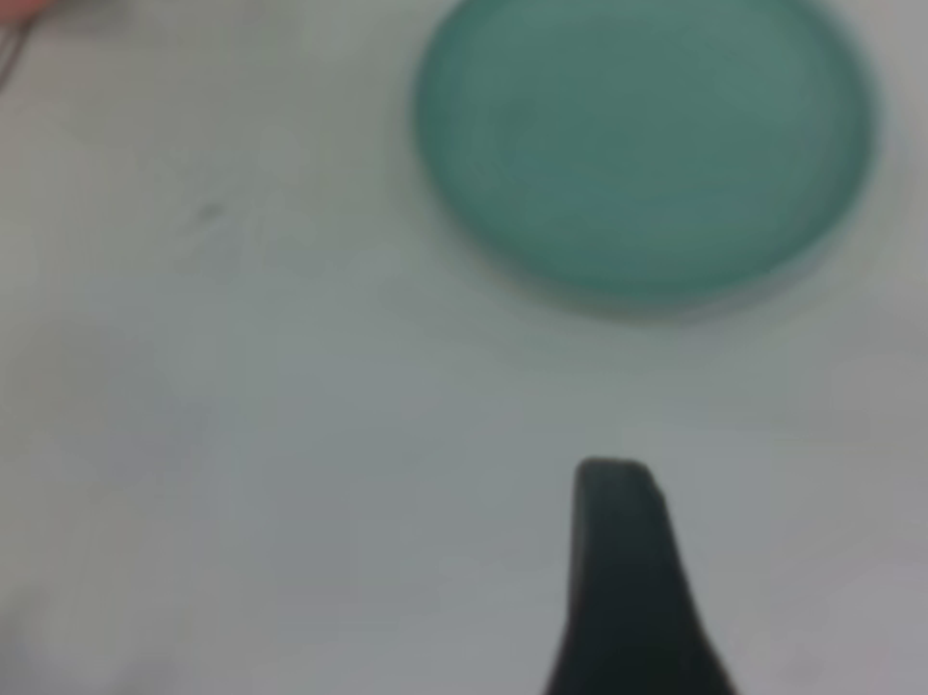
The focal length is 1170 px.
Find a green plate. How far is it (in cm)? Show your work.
Location: (645, 112)
Endpoints: (427, 51), (863, 184)
Span in pixels = sqrt((863 - 427)^2 + (184 - 51)^2) = 456 px
True span ≈ 20.6 cm
Distance from the camera = focal length * true span / span in pixels = 1170 * 20.6 / 456 = 52.9 cm
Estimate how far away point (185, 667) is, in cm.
44.5
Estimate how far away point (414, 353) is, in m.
0.499
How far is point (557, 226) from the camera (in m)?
0.517
